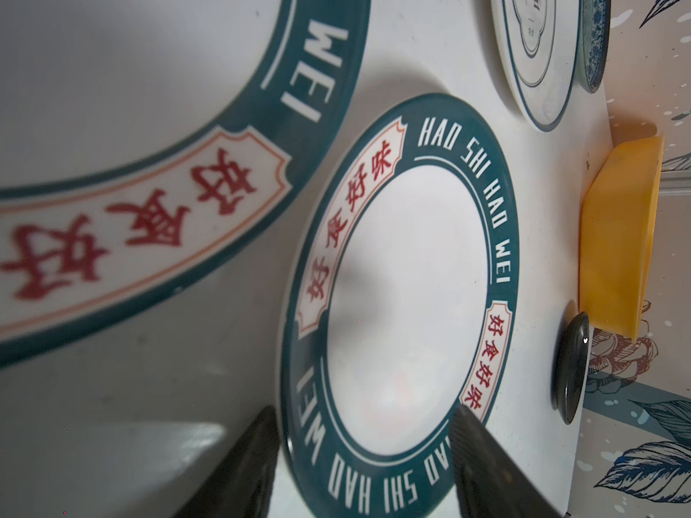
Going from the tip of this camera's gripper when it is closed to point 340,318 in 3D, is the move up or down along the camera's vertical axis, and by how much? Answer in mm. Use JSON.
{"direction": "up", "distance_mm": 28}

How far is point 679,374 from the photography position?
54.8cm

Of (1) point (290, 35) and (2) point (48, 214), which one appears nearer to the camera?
(2) point (48, 214)

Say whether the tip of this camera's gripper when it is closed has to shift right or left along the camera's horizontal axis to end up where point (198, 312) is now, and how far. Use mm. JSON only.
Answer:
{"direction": "left", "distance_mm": 44}

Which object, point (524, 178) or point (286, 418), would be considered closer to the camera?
point (286, 418)

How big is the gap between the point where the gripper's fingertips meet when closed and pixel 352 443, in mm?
30

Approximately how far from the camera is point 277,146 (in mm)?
75

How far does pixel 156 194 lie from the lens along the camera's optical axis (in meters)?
0.063

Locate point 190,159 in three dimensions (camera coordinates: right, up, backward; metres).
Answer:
(-0.034, 0.021, -0.067)

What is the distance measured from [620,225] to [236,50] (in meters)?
0.487

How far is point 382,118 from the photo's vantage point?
0.301 ft

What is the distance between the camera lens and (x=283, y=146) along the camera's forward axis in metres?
0.076

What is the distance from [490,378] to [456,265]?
0.262 feet

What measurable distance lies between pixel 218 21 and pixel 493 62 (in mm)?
177

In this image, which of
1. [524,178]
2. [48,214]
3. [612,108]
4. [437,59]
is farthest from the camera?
[612,108]

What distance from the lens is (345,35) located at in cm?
8.3

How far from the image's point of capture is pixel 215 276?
82 mm

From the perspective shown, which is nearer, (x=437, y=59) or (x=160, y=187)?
(x=160, y=187)

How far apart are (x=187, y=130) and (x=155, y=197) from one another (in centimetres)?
1.6

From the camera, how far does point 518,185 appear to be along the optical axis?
228mm

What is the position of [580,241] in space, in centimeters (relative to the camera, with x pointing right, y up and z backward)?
(35.0, 2.5, -41.0)

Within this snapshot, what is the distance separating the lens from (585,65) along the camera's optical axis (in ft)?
1.047

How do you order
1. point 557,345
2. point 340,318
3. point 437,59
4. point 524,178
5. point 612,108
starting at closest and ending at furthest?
point 340,318, point 437,59, point 524,178, point 557,345, point 612,108

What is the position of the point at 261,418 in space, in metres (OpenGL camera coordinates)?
(-0.024, -0.043, -0.087)

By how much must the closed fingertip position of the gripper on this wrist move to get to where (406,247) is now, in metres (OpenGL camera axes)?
(0.023, 0.054, -0.037)

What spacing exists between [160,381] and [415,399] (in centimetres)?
12.0
